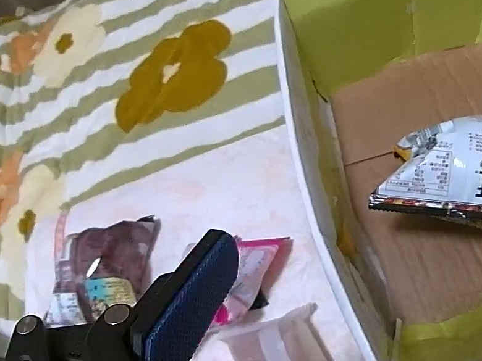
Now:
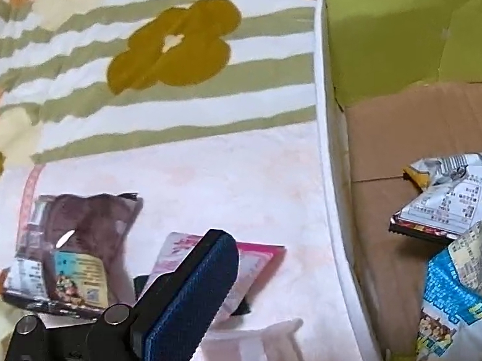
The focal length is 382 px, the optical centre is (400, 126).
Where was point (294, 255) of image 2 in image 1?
[302, 244]
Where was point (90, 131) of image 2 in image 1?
[109, 171]
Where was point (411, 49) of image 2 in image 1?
[379, 29]
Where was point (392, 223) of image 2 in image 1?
[372, 200]
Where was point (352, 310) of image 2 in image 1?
[332, 280]
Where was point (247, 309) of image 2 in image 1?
[265, 301]
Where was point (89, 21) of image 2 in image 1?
[89, 70]
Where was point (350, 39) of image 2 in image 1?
[317, 33]
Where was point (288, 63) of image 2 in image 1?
hidden
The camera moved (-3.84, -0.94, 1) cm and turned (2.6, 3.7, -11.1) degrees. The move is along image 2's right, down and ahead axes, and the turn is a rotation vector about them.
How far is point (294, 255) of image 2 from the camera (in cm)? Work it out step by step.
Match in image 1: (302, 244)
Lens distortion: too large to triangulate
Depth by eye ≈ 29.1 cm
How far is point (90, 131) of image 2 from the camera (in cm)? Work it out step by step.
Match in image 1: (109, 171)
Lens distortion: too large to triangulate
Depth by eye ≈ 48.6 cm
